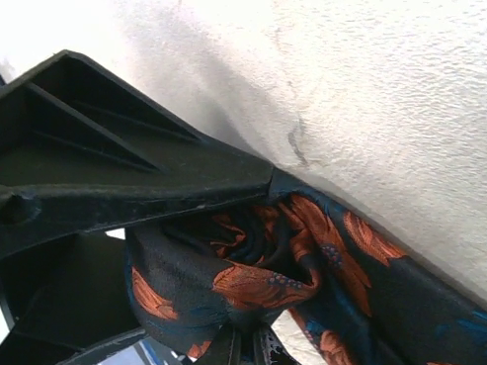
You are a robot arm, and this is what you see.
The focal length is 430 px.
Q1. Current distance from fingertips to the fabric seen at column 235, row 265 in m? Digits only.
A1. 0.031

